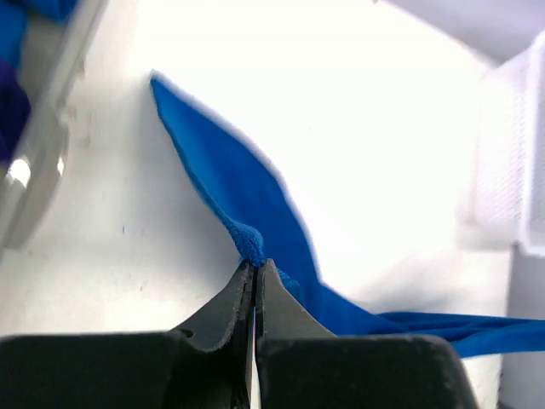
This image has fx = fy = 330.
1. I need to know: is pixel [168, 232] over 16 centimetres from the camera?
yes
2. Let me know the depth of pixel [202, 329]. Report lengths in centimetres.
7.4 centimetres
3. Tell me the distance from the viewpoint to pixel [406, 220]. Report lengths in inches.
20.5 inches
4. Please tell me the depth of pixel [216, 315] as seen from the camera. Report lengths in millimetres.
84 millimetres
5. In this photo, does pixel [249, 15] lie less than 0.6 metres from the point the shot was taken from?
yes
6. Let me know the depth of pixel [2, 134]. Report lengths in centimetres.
22.7 centimetres
